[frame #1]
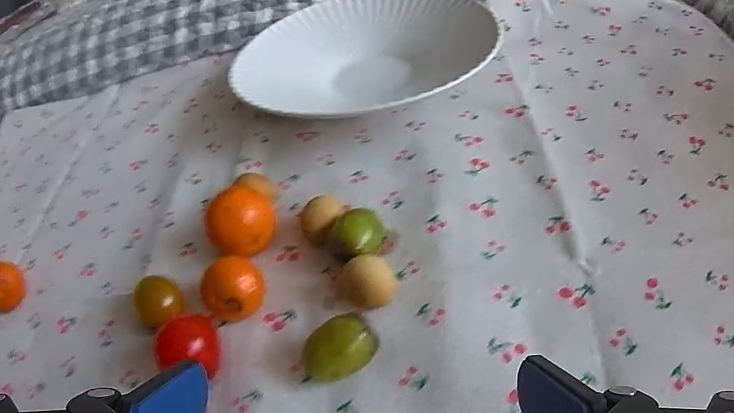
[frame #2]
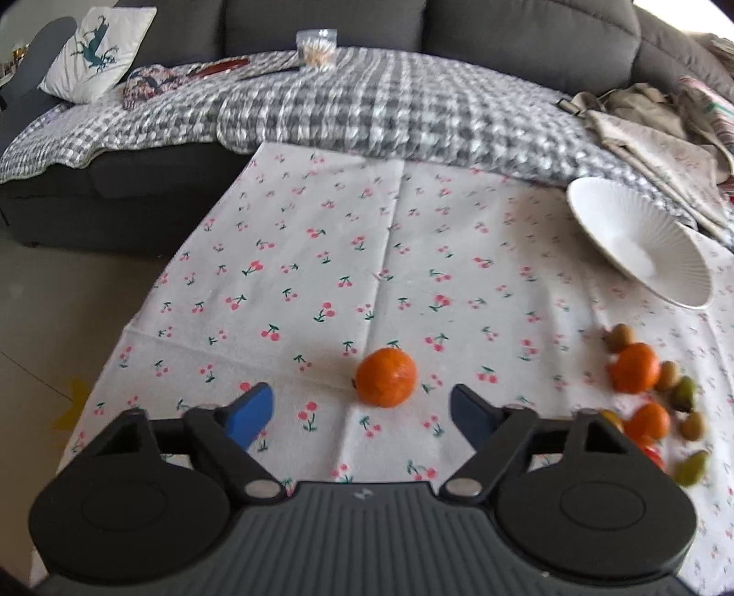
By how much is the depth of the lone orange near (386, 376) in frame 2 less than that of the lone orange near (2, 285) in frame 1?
9.9 centimetres.

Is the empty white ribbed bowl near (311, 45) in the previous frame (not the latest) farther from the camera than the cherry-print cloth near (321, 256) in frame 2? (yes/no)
Yes.

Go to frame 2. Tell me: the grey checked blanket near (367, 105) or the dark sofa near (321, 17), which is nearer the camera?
The grey checked blanket.

